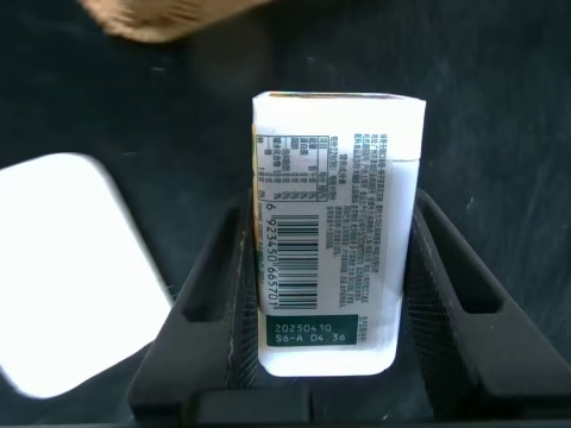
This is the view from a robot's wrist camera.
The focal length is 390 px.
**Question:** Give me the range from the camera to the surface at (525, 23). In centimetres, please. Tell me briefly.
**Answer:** 30.9cm from the camera.

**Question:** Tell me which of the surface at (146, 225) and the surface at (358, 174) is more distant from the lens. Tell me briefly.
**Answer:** I think the surface at (146, 225).

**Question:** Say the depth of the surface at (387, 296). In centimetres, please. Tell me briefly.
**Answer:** It's about 10.2cm away.

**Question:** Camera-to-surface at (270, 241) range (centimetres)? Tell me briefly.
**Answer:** I'd say 9.6cm.

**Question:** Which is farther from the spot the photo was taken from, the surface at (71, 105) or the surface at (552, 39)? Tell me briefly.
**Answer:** I think the surface at (552, 39).

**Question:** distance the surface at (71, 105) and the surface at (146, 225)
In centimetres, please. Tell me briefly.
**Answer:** Around 5.8cm, point to point.

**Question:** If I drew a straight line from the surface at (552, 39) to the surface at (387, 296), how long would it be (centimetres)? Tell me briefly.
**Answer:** Around 35.5cm, point to point.

